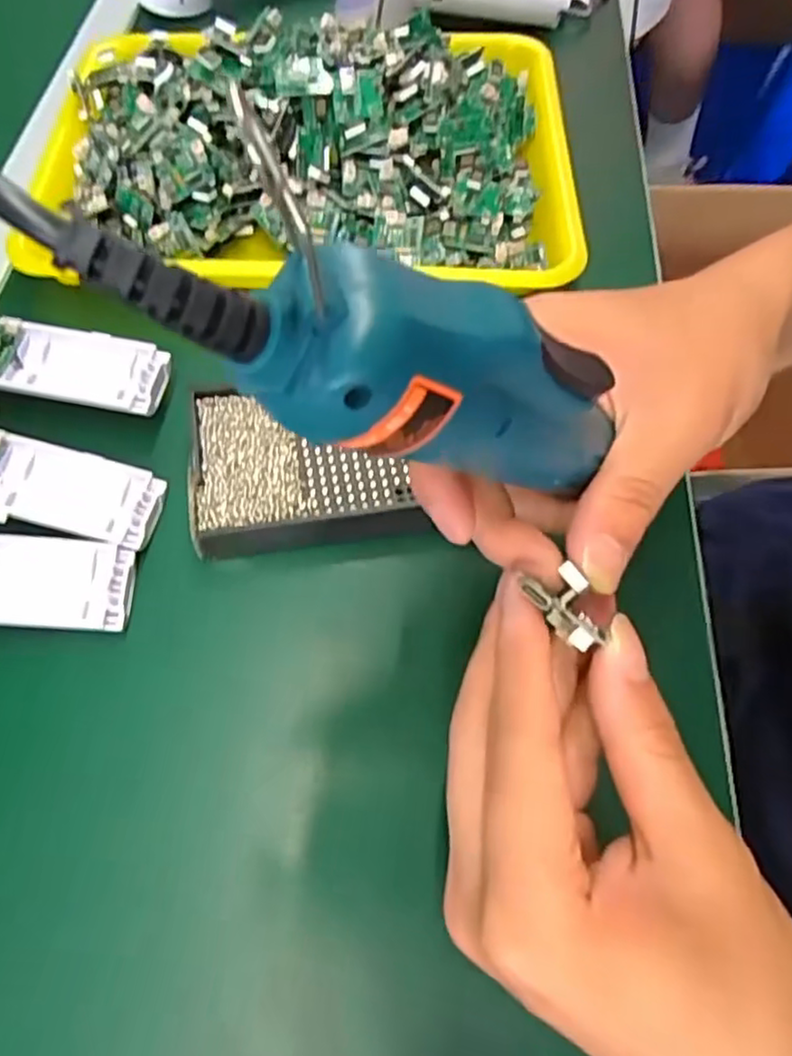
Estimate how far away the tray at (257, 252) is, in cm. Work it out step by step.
Endpoints: (9, 234), (586, 234)
Physical size ≈ 36.6 cm
Size in the image = 586 − 9 = 577 px
Focal length ≈ 660 px
Depth = focal length × physical size / size in the image = 660 × 36.6 / 577 = 41.9 cm
